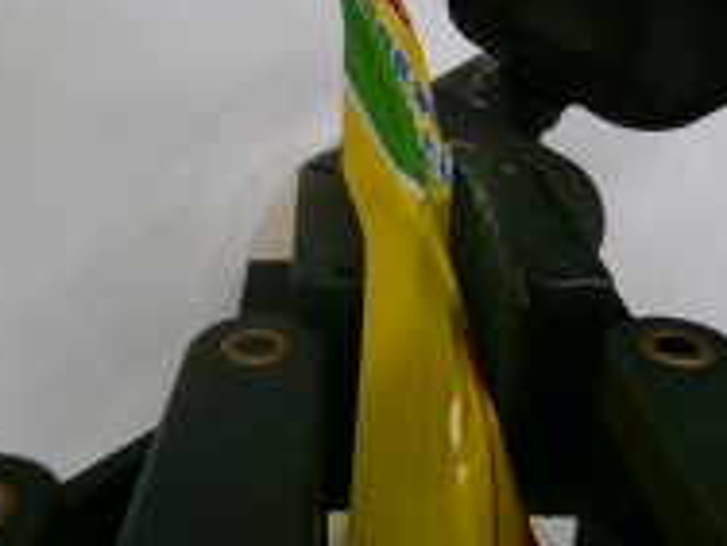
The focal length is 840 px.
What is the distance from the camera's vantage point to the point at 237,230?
0.280 metres

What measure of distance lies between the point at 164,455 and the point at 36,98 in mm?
226

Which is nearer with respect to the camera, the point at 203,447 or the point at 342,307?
the point at 203,447

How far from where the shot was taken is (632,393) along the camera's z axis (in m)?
0.073

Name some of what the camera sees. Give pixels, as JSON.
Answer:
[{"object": "bag", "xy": [384, 106]}]

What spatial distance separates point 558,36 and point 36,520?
0.176 metres

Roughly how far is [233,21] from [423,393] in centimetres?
22.8

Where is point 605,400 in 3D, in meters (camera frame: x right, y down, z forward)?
(0.022, 0.012, 0.079)

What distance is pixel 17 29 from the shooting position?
0.849 ft

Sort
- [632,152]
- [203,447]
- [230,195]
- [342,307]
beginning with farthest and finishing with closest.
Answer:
[632,152]
[230,195]
[342,307]
[203,447]

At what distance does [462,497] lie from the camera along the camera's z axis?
0.085 meters

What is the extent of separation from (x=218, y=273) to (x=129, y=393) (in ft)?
0.154

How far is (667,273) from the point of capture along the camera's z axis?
34.0 centimetres

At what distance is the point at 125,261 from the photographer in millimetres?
266

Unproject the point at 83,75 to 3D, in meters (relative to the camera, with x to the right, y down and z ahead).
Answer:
(-0.091, -0.064, 0.265)

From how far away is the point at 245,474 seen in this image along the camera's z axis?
0.062m

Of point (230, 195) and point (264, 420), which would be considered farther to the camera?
point (230, 195)

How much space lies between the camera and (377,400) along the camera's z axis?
8.5 cm
